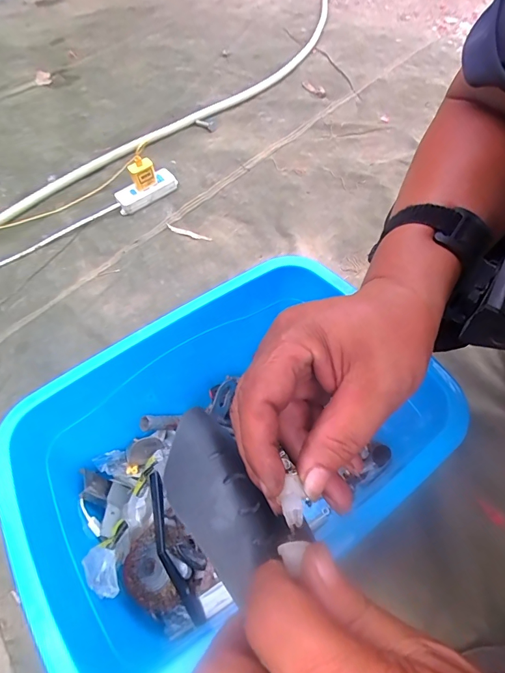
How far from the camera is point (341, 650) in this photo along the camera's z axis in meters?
0.120

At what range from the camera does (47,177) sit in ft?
3.025

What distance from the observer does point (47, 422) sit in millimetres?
384

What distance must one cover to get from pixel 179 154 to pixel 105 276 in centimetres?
39.4

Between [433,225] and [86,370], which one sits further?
[86,370]

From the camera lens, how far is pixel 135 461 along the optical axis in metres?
0.471

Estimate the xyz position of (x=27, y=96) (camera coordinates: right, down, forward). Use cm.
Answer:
(-67.7, -72.2, 113.5)

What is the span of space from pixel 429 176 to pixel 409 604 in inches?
17.83

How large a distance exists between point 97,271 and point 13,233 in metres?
0.229

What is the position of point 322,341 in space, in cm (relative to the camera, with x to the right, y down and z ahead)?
(3.4, 0.2, 18.4)

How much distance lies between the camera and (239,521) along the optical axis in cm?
18.5

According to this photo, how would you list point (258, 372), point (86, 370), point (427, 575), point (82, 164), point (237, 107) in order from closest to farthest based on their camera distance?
point (258, 372), point (86, 370), point (427, 575), point (82, 164), point (237, 107)

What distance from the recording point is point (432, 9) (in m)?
1.305

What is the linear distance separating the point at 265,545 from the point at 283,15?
163.4 cm

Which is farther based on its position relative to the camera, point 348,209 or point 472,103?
point 348,209

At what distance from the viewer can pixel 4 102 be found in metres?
1.122

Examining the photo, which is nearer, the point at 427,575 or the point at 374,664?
the point at 374,664

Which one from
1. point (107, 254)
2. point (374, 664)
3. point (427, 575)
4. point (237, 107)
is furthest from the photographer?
point (237, 107)

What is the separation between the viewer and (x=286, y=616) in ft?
0.418

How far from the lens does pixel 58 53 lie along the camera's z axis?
131.7 centimetres

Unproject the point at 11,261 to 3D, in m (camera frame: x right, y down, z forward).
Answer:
(-0.497, -0.154, 0.777)

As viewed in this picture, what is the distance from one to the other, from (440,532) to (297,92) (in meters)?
1.099

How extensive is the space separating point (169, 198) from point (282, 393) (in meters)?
0.775
